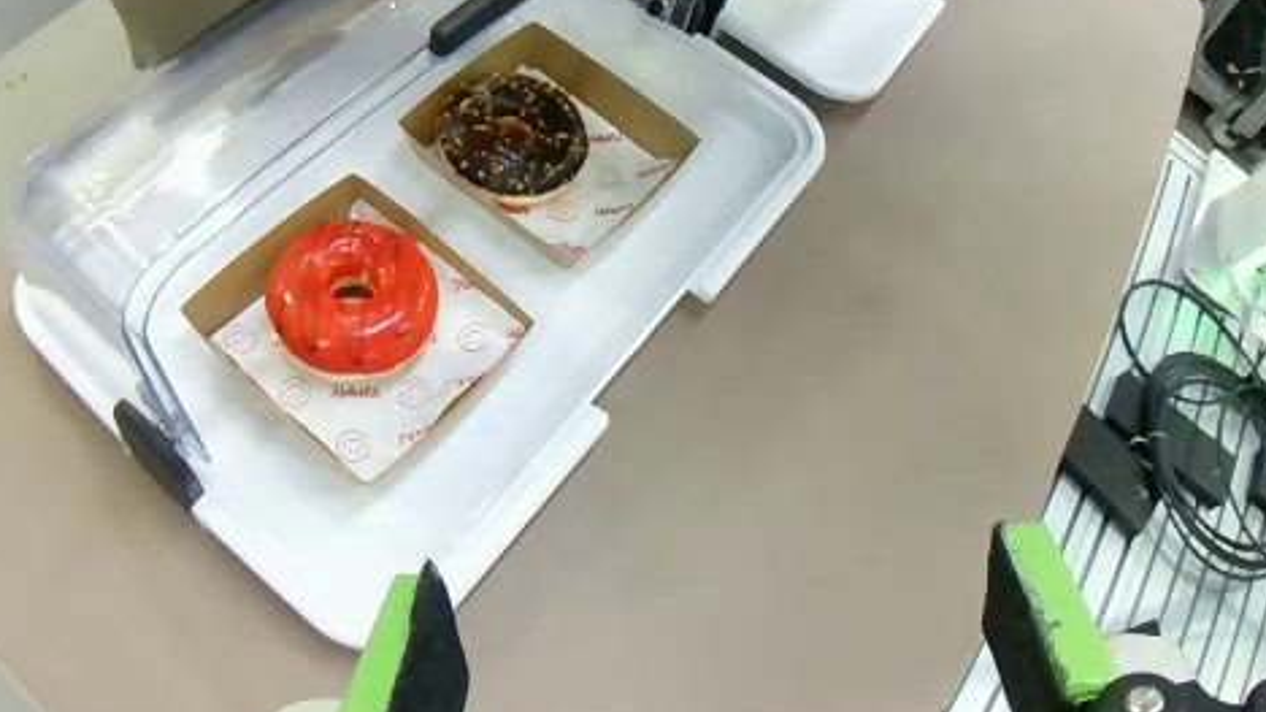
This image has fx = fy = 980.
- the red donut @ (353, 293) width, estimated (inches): 3.6
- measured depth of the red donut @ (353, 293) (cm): 51.1
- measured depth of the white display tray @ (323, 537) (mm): 459
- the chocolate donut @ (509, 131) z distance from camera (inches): 23.3
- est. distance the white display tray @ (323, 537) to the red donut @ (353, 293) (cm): 13.1
